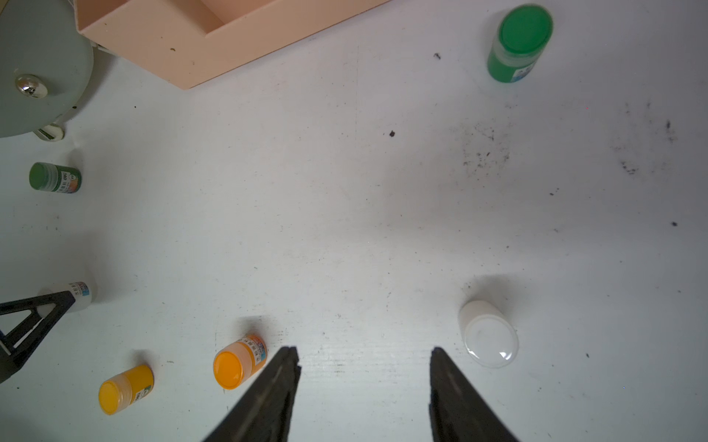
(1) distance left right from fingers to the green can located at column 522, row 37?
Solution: Right: 10.8 centimeters
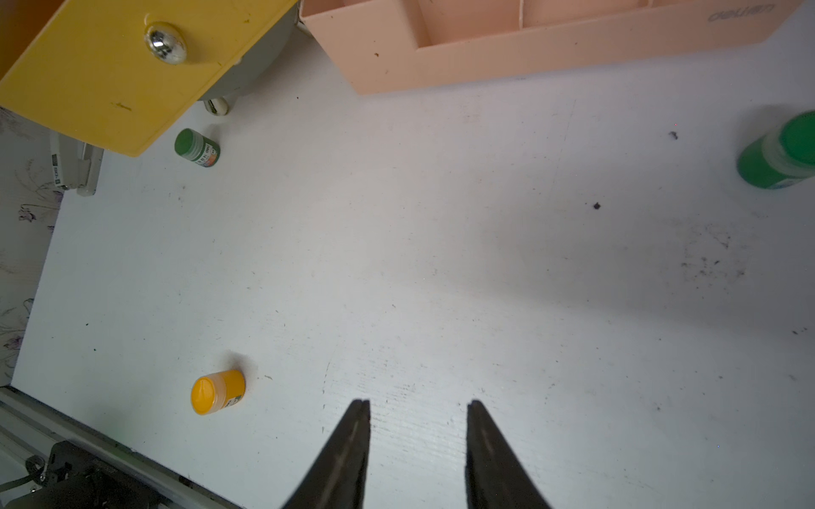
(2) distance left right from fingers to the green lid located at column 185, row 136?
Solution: Left: 27.2 centimeters
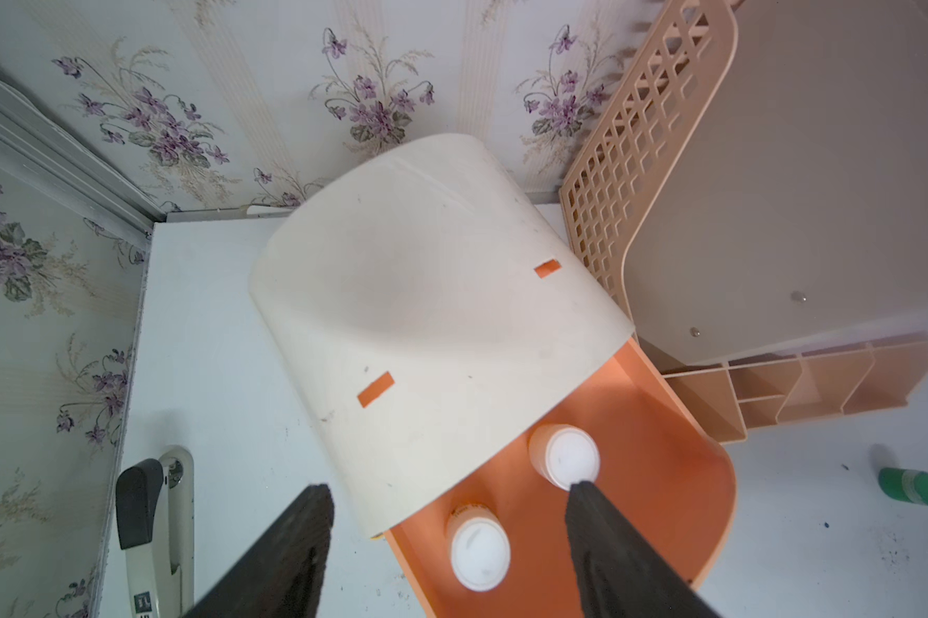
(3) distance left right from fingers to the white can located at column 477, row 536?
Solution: Right: 1.4 centimeters
